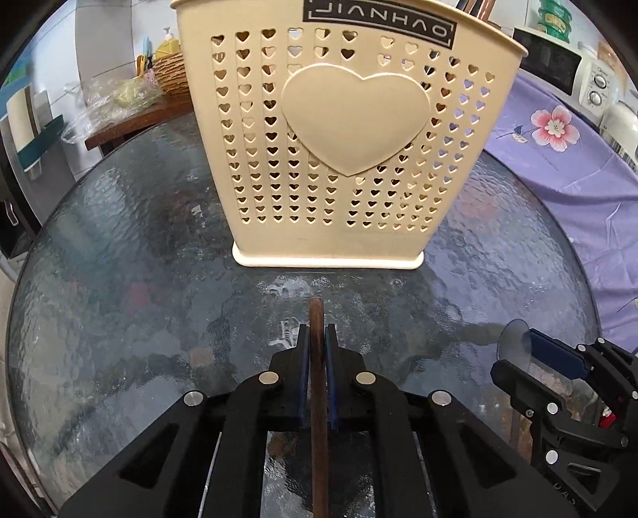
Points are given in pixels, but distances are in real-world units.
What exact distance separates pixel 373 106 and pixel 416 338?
126mm

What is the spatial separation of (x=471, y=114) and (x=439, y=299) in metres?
0.12

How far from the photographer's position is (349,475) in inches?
3.51

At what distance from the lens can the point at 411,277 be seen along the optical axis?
16.2cm

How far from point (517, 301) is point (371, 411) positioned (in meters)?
0.17

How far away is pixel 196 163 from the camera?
24.2 centimetres

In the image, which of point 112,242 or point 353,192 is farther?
point 112,242

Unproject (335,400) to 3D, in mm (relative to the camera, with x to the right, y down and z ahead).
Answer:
(6, 44, 73)

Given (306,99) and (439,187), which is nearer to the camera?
(306,99)

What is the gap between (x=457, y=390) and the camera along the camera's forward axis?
0.12 metres

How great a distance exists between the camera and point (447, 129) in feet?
0.27

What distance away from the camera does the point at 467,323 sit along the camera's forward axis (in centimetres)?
14.3

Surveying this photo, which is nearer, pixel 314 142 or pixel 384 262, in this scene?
pixel 314 142

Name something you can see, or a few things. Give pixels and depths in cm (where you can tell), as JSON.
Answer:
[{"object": "thin brown wooden stick", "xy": [319, 399], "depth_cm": 10.9}, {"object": "cream utensil basket", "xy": [343, 159], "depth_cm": 9.7}, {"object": "round textured glass table", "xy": [119, 299]}]

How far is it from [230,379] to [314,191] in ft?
0.35

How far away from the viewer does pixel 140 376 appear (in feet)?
0.35

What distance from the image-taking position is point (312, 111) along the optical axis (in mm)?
78

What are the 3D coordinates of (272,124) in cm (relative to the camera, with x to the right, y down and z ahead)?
(-1.8, -5.6, 8.2)
